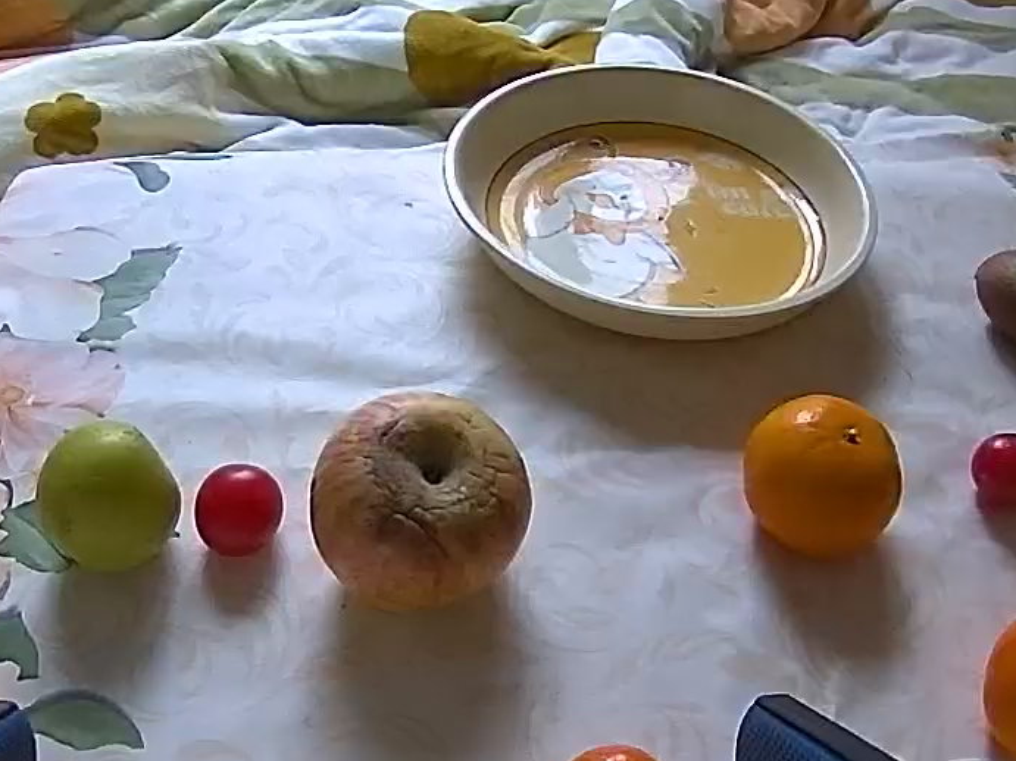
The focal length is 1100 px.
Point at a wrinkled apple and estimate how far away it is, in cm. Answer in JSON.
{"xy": [421, 501], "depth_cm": 32.5}
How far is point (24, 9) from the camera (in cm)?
93.8
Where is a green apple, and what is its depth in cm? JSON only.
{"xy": [106, 497], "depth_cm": 35.1}
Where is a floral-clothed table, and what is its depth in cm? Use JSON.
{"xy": [355, 758], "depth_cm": 32.9}
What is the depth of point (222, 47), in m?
0.882
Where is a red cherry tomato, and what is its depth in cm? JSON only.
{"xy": [237, 506], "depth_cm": 36.8}
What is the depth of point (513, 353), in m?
0.440
